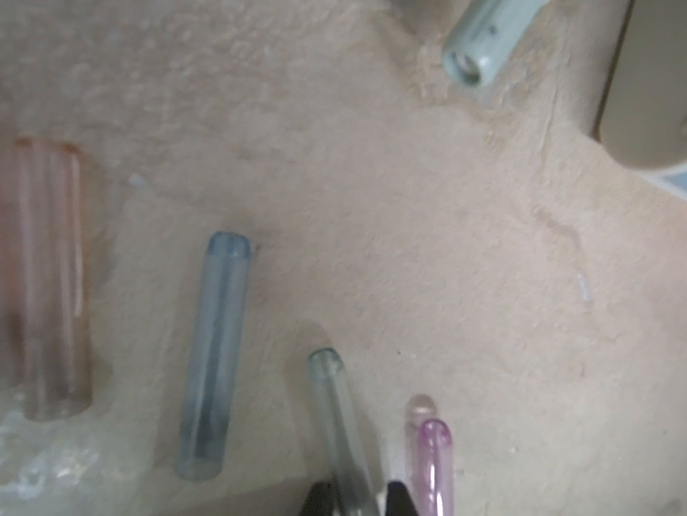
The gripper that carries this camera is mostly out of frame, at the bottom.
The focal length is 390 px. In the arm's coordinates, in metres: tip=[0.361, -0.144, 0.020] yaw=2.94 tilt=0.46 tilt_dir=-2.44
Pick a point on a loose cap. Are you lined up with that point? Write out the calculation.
Loose cap: at (343, 451)
Going straight down, the gripper lands at: (363, 502)
Offset right in the image: about -0.006 m
Offset up in the image: about 0.015 m
Image right, in the arm's axes = (cos(yaw), sin(yaw)) = (cos(2.94), sin(2.94)) = (-0.980, 0.200)
Image up, in the arm's axes = (-sin(yaw), cos(yaw)) = (-0.200, -0.980)
Move = offset right * image right + offset up * image up = -0.006 * (-0.980, 0.200) + 0.015 * (-0.200, -0.980) = (0.003, -0.016) m
New position = tip + move = (0.361, -0.144) + (0.003, -0.016) = (0.364, -0.160) m
Length of the move = sqrt(0.003^2 + (-0.016)^2) = 0.016 m
Lined up (within 0.02 m)? 0.016 < 0.02, so yes
